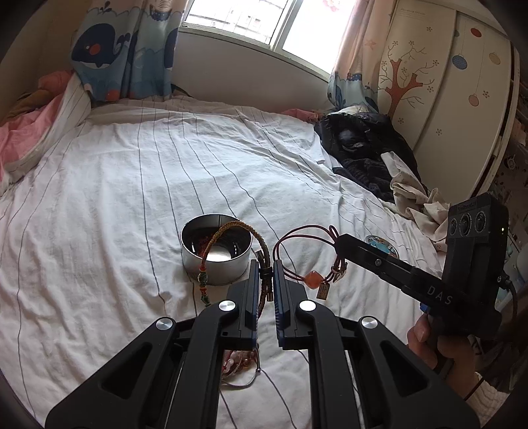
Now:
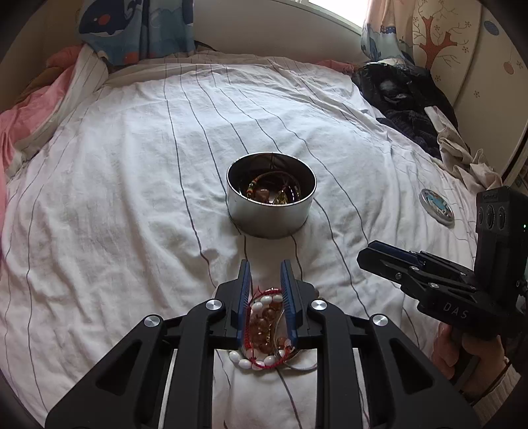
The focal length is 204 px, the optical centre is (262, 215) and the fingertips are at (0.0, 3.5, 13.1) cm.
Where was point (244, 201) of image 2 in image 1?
[192, 256]
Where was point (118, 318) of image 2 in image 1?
[97, 337]
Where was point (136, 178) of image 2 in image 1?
[110, 227]
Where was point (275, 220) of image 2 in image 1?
[218, 271]
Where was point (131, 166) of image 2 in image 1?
[106, 216]
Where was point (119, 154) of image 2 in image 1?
[96, 202]
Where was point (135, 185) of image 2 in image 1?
[109, 234]
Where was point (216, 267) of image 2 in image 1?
[170, 305]
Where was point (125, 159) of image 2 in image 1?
[102, 208]
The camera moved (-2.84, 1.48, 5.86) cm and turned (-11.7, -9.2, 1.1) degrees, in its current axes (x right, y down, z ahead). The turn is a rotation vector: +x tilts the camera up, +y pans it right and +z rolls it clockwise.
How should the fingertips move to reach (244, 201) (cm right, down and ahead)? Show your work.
Same point in image 1: (192, 256)
Lens distortion: too large to triangulate
Depth by eye ≈ 19.3 cm
Right of the camera = (x - centre x) × depth / focal length = (244 - 262) × 19.3 / 204 = -1.7 cm
Down from the camera = (y - centre y) × depth / focal length = (201 - 215) × 19.3 / 204 = -1.3 cm
From the fingertips = (right, down, depth) - fingertips = (-1.7, -1.3, 19.3) - (0.0, 3.5, 13.1) = (-1.7, -4.8, 6.2) cm
Between the fingers? no
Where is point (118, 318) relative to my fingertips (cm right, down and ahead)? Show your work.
Same point in image 1: (97, 337)
Lens distortion: too large to triangulate
Depth by eye ≈ 12.0 cm
Right of the camera ≈ -11.8 cm
Down from the camera ≈ 8.4 cm
From the fingertips = (right, down, depth) - fingertips = (-11.8, 8.4, 12.0) - (0.0, 3.5, 13.1) = (-11.8, 4.9, -1.1) cm
Between the fingers? no
